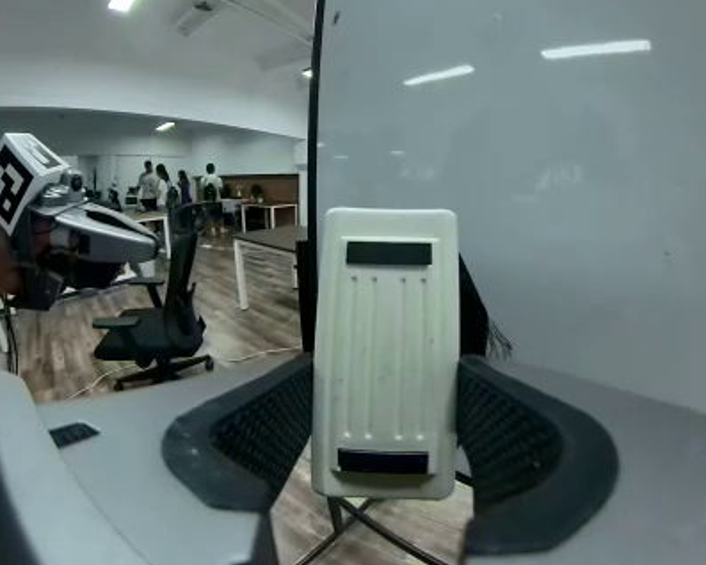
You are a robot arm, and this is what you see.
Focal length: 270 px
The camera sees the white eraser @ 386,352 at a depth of 99 millimeters.
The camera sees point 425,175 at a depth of 284 millimeters.
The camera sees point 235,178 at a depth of 4809 millimeters.
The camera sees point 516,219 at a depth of 231 millimeters.
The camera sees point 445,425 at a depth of 93 millimeters.
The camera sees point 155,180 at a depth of 4111 millimeters.
